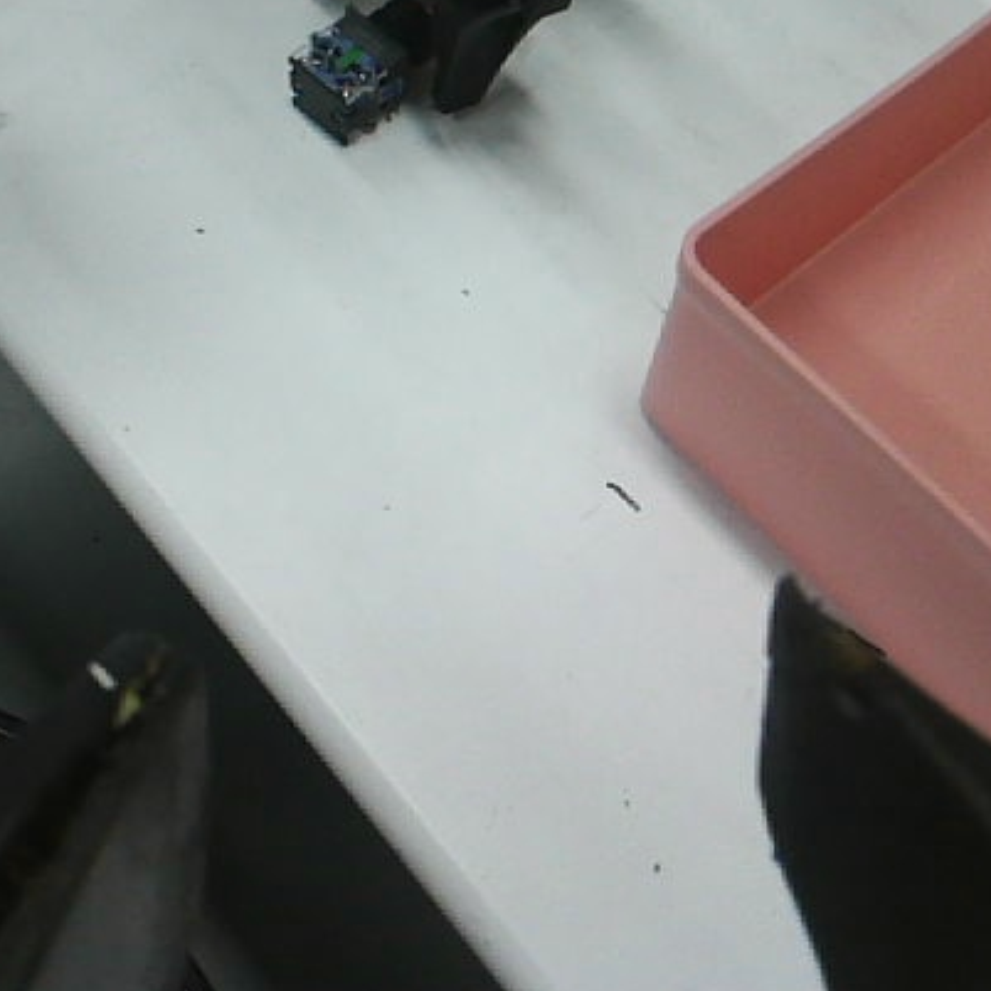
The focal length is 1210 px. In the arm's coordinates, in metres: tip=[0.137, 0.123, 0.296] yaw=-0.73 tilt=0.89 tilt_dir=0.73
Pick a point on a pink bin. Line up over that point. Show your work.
Pink bin: at (957, 343)
Where the gripper would land: (358, 974)
Error right in the picture ≈ 0.229 m
Error up in the picture ≈ 0.222 m
Picture right, in the arm's axes = (cos(yaw), sin(yaw)) = (cos(-0.73), sin(-0.73)) = (0.745, -0.667)
Picture up, in the arm's axes = (-sin(yaw), cos(yaw)) = (0.667, 0.745)
Move = error right × picture right + error up × picture up = 0.229 × (0.745, -0.667) + 0.222 × (0.667, 0.745) = (0.319, 0.013) m
Target = tip + move = (0.137, 0.123) + (0.319, 0.013) = (0.456, 0.136) m
Distance to move = √(0.319² + 0.013²) = 0.319 m
Lined up before the move (within 0.02 m)? 0.319 ≥ 0.02, so no
